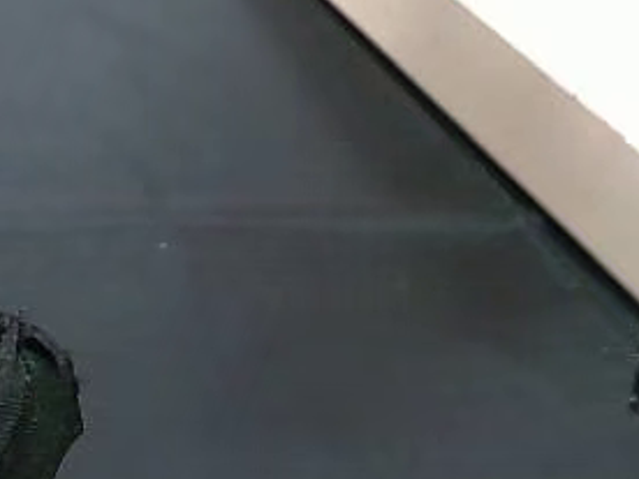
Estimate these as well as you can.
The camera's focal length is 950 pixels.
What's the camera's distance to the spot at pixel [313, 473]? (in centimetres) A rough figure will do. 18 centimetres
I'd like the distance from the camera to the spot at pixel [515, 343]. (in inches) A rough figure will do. 9 inches
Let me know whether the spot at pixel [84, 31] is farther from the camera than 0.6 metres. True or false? false
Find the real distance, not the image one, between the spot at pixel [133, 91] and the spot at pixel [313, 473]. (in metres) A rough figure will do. 0.13 metres
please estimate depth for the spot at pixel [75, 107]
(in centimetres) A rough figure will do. 26 centimetres
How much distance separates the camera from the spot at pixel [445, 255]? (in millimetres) 249 millimetres
